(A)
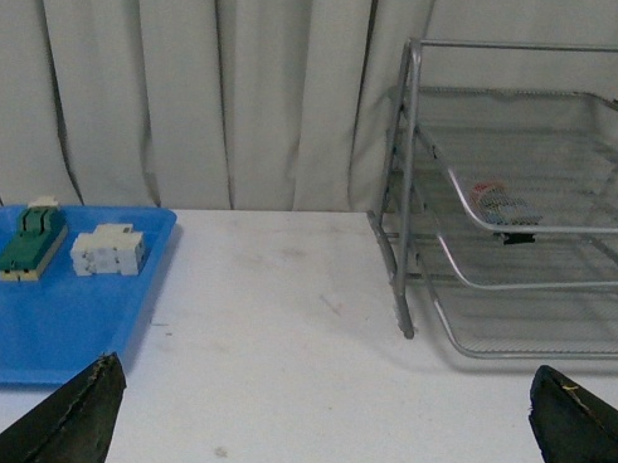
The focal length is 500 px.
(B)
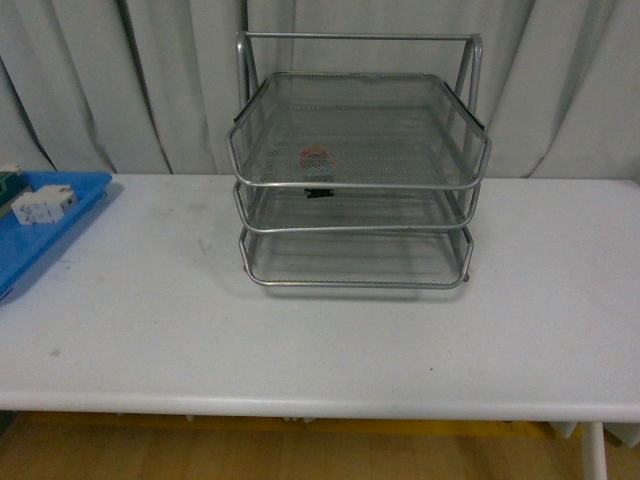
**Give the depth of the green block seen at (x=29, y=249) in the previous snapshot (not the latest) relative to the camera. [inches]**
22.2

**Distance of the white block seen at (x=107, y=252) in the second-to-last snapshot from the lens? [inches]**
22.2

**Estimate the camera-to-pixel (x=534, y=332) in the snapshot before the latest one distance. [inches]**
21.0

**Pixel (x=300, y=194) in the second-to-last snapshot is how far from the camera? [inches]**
28.6

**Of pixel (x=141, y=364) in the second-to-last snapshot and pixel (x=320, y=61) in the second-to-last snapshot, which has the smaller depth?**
pixel (x=141, y=364) in the second-to-last snapshot

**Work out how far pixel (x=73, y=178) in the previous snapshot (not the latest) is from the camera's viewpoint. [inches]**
27.6

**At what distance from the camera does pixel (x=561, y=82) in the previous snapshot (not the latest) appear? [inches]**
26.3

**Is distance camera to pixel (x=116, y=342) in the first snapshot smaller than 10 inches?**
No.

